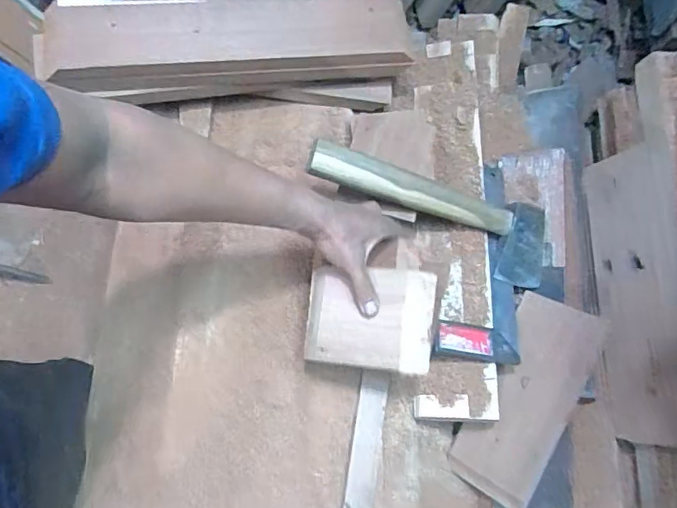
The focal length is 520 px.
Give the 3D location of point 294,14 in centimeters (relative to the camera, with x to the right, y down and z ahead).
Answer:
(-6.1, -33.1, 71.8)

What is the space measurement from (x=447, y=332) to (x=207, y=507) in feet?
1.18

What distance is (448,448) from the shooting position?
72.5 centimetres

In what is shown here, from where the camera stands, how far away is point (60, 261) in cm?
133.9

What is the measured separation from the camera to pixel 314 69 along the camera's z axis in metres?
0.73

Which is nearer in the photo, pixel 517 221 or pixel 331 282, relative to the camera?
pixel 331 282

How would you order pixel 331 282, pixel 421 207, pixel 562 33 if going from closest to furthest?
1. pixel 331 282
2. pixel 421 207
3. pixel 562 33

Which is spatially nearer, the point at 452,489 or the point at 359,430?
the point at 359,430

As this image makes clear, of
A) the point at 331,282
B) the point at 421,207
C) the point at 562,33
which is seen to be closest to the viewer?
the point at 331,282

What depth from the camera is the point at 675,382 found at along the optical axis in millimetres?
659

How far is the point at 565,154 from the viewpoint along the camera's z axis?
30.22 inches

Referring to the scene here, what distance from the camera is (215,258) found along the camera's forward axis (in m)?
0.72

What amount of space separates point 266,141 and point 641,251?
0.54 metres

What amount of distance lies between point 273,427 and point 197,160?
0.37 metres

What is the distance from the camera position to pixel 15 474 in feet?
1.44

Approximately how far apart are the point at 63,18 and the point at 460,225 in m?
0.59

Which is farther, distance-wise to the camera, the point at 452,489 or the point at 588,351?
the point at 452,489

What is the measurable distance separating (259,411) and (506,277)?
37.6 cm

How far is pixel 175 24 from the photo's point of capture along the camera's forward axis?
2.264ft

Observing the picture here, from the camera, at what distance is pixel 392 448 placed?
0.66 metres

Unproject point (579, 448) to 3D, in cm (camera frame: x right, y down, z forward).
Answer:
(33.0, 26.6, 71.1)

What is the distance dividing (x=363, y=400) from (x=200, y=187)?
363 millimetres

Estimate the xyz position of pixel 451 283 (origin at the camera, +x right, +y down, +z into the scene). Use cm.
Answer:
(15.3, 3.9, 70.4)
